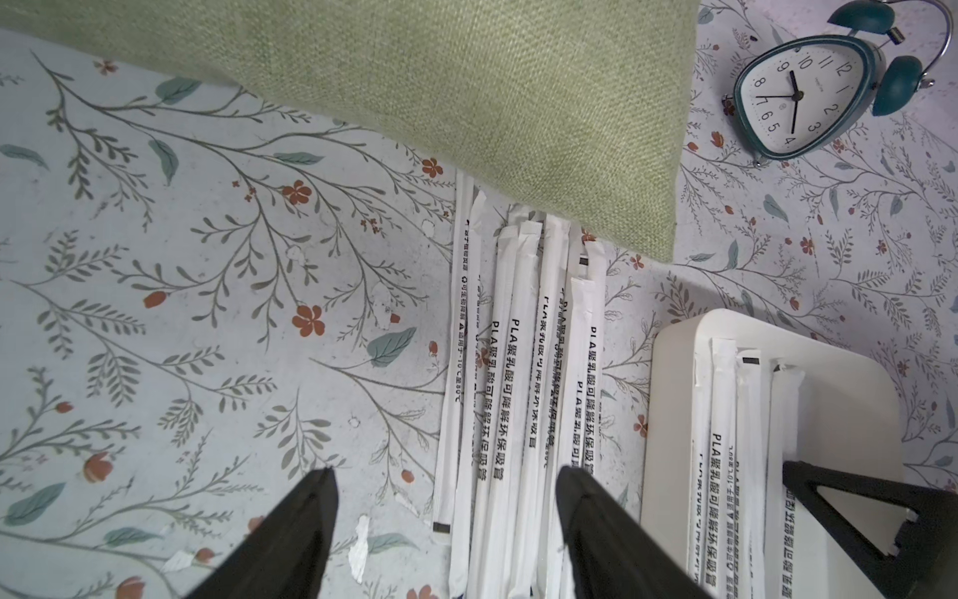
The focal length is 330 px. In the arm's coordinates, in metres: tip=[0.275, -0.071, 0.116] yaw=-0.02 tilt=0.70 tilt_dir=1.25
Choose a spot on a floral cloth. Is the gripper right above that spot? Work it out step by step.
Floral cloth: pixel (227, 248)
Going straight down, the gripper lands at: (411, 425)
Gap right in the image: about -0.106 m
Gap up in the image: about 0.094 m
Image right, in the arm's axes = (cos(yaw), sin(yaw)) = (cos(-0.02), sin(-0.02)) = (1.000, -0.020)
Image up, in the arm's axes = (-sin(yaw), cos(yaw)) = (0.020, 1.000)
Move = gap right * image right + gap up * image up = -0.106 * (1.000, -0.020) + 0.094 * (0.020, 1.000) = (-0.104, 0.096) m
Target = tip + move = (0.275, -0.071) + (-0.104, 0.096) = (0.171, 0.025) m
Distance to move = sqrt((-0.104)^2 + 0.096^2) = 0.142 m
Lined up (within 0.02 m)? 0.142 >= 0.02, so no
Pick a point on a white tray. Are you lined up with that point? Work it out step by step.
White tray: pixel (839, 375)
Going straight down, the gripper lands at: (411, 425)
Gap right in the image: about 0.338 m
Gap up in the image: about 0.025 m
Image right, in the arm's axes = (cos(yaw), sin(yaw)) = (cos(-0.02), sin(-0.02)) = (1.000, -0.020)
Image up, in the arm's axes = (-sin(yaw), cos(yaw)) = (0.020, 1.000)
Move = gap right * image right + gap up * image up = 0.338 * (1.000, -0.020) + 0.025 * (0.020, 1.000) = (0.339, 0.018) m
Target = tip + move = (0.275, -0.071) + (0.339, 0.018) = (0.614, -0.053) m
Distance to move = sqrt(0.339^2 + 0.018^2) = 0.339 m
Lined up (within 0.02 m)? 0.339 >= 0.02, so no
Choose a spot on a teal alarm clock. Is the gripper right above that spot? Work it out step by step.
Teal alarm clock: pixel (813, 84)
Going straight down, the gripper lands at: (411, 425)
Gap right in the image: about 0.305 m
Gap up in the image: about 0.235 m
Image right, in the arm's axes = (cos(yaw), sin(yaw)) = (cos(-0.02), sin(-0.02)) = (1.000, -0.020)
Image up, in the arm's axes = (-sin(yaw), cos(yaw)) = (0.020, 1.000)
Move = gap right * image right + gap up * image up = 0.305 * (1.000, -0.020) + 0.235 * (0.020, 1.000) = (0.310, 0.229) m
Target = tip + move = (0.275, -0.071) + (0.310, 0.229) = (0.585, 0.158) m
Distance to move = sqrt(0.310^2 + 0.229^2) = 0.385 m
Lined up (within 0.02 m)? 0.385 >= 0.02, so no
